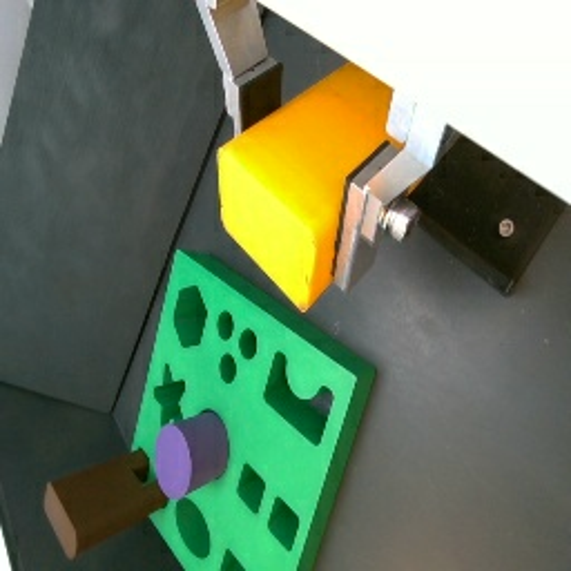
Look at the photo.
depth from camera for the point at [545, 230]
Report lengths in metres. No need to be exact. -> 0.24 metres
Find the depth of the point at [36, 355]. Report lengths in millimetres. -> 484 millimetres
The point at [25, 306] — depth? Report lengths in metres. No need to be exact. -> 0.46 metres
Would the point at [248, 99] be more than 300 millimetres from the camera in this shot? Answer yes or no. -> no
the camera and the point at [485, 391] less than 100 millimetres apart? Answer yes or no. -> no
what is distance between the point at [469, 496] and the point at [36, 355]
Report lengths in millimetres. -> 535 millimetres
